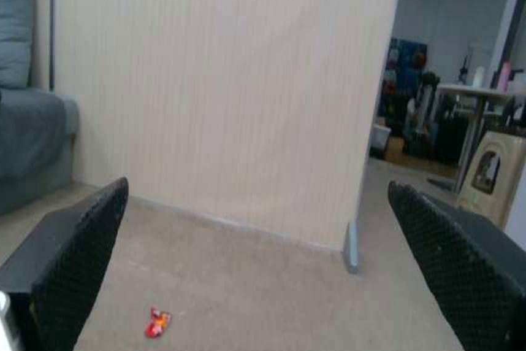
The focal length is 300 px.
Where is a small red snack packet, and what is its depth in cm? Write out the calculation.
Pixel: (159, 318)
Opposite edges: (154, 338), (161, 311)
Size in pixels = sqrt((161 - 154)^2 + (338 - 311)^2) = 28 px
Real size: about 6.7 cm
Depth = focal length * real size / size in pixels = 300 * 6.7 / 28 = 71.8 cm
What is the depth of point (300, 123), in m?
1.208
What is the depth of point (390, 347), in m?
0.830
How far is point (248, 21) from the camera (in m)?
1.158
